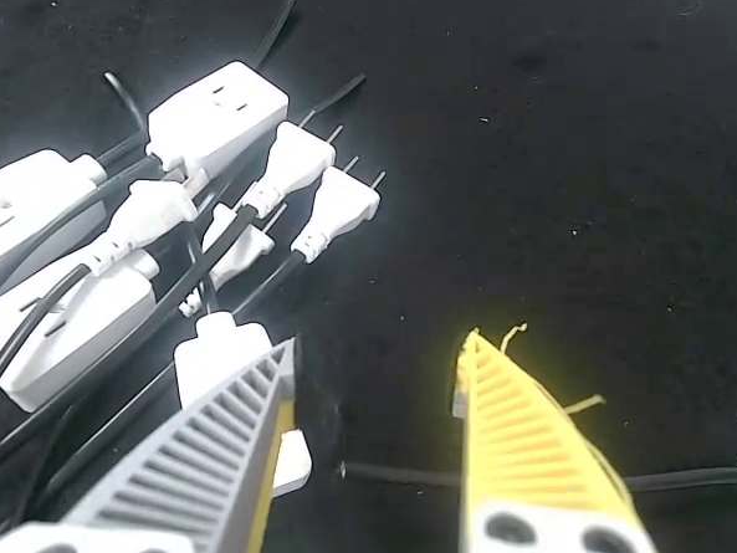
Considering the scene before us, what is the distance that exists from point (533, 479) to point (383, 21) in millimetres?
266

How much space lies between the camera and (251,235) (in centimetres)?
19.7

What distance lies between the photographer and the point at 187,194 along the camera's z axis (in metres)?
0.19

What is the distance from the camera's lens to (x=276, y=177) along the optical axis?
0.668ft

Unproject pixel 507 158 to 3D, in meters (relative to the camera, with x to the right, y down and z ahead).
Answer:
(0.063, -0.054, 0.259)

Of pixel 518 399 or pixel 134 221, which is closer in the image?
pixel 518 399

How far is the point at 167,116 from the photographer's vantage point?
206mm

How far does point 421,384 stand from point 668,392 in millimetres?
91

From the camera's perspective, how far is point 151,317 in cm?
17.5

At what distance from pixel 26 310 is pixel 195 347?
5.0 centimetres

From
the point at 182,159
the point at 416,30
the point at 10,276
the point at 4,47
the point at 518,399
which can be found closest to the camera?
the point at 518,399

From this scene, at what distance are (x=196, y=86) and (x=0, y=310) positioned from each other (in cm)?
10.7

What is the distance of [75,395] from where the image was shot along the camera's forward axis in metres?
0.17

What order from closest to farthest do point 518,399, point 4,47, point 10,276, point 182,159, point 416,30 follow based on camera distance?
point 518,399 → point 10,276 → point 182,159 → point 4,47 → point 416,30

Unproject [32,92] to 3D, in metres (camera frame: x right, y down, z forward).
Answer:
(-0.148, -0.081, 0.245)

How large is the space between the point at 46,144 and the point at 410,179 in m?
0.15

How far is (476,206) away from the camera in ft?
0.80

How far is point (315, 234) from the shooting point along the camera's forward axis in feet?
0.67

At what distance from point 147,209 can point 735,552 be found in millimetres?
219

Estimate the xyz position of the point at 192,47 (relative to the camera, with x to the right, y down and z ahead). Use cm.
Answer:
(-8.6, -11.1, 27.2)

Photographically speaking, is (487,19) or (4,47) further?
(487,19)

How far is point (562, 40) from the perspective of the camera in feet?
1.01

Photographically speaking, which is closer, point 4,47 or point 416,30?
point 4,47
